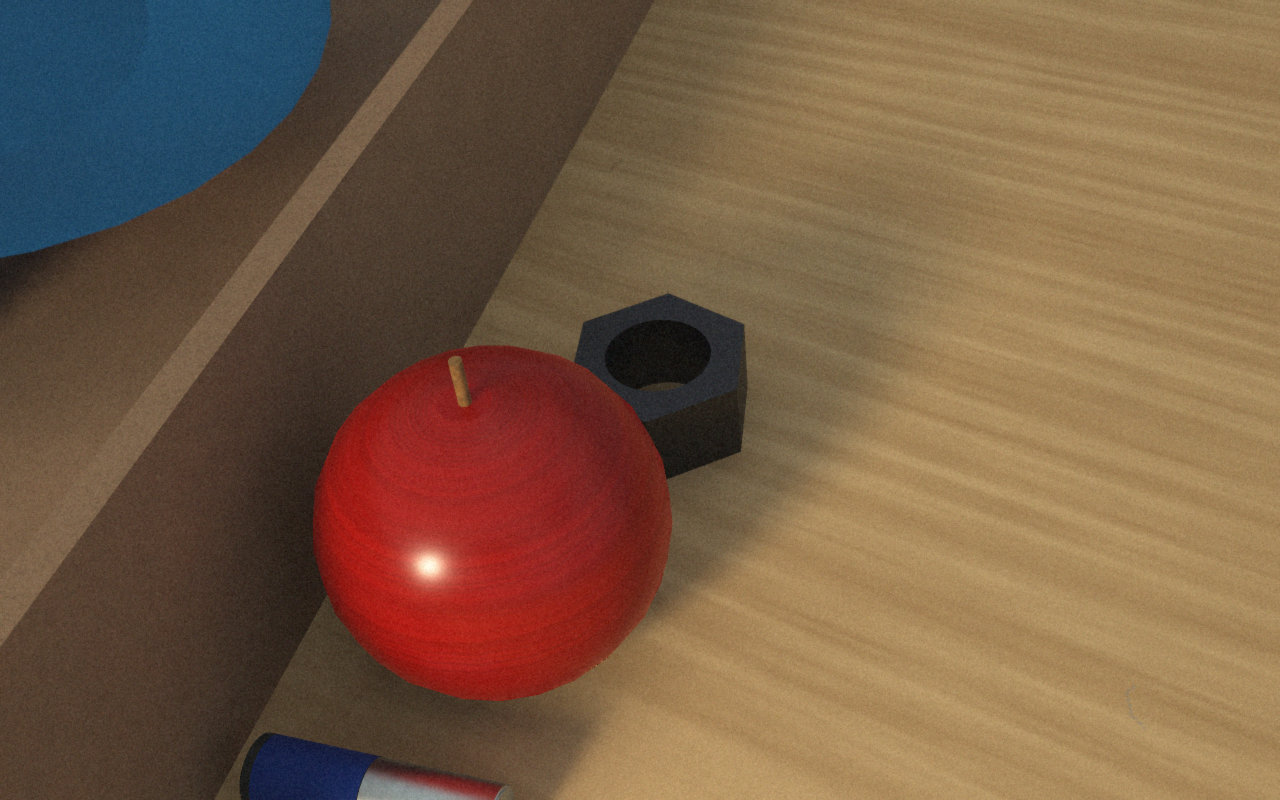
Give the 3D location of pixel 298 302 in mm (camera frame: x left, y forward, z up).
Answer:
(68, 279, 19)

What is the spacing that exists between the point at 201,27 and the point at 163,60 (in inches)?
0.67

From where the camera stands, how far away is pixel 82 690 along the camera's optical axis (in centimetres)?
22.8

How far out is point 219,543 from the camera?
0.26 m

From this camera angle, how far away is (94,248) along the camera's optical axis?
0.41m

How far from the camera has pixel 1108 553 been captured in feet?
0.97

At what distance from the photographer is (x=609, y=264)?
38.2cm

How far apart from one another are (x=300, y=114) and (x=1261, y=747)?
0.33 m

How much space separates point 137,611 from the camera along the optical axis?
0.24 m

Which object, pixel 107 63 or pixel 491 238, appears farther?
pixel 107 63

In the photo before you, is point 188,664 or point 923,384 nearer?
point 188,664

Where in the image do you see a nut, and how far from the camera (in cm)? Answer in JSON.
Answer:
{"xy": [674, 356], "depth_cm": 33.9}

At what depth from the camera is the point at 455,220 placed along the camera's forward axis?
347 millimetres

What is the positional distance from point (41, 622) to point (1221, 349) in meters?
0.27

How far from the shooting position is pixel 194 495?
0.25m

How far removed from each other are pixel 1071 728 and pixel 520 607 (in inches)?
4.28

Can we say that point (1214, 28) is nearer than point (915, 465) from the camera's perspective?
No

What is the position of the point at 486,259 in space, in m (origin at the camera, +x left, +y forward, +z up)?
(0.041, 0.370, 0.037)
